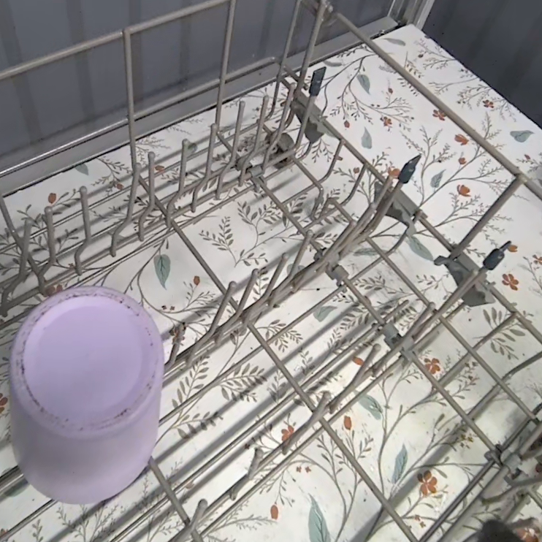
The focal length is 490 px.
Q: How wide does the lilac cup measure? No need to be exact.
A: 2 in.
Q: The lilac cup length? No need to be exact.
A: 4 in.
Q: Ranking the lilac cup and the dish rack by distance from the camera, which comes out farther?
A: The dish rack.
